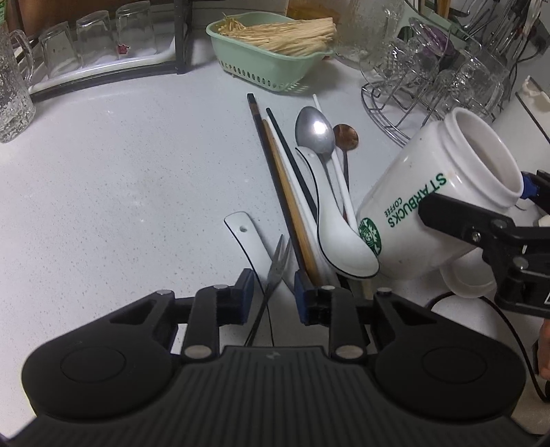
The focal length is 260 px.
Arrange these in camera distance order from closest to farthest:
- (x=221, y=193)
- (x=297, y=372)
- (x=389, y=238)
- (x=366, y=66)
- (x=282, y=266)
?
(x=297, y=372) → (x=389, y=238) → (x=282, y=266) → (x=221, y=193) → (x=366, y=66)

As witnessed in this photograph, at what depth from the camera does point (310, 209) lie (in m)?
0.211

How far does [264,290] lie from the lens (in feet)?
0.565

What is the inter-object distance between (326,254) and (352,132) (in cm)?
14.7

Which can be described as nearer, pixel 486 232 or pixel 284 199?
pixel 486 232

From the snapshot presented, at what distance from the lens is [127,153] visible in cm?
20.9

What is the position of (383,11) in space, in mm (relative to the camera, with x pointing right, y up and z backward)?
(159, 299, -259)

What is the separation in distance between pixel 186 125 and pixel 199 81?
8.6cm

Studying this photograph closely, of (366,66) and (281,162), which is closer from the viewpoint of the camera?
(281,162)

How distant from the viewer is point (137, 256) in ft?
0.551

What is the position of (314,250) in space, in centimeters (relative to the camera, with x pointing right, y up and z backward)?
(3.0, -2.5, -19.3)

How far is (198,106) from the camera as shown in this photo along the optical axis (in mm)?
254

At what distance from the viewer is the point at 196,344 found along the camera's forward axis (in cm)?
6.2

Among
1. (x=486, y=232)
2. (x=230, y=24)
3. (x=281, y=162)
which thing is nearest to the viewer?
(x=486, y=232)

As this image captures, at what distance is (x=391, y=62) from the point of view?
0.255 m

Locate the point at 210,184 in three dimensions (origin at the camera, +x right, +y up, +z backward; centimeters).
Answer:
(-5.3, 2.7, -20.8)

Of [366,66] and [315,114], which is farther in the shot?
[366,66]

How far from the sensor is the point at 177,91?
262mm

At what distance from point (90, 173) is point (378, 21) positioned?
0.415m

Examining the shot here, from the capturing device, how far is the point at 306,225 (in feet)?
0.672

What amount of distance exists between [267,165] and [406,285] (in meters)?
0.161

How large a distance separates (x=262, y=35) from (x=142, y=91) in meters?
0.159

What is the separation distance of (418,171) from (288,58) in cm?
17.1
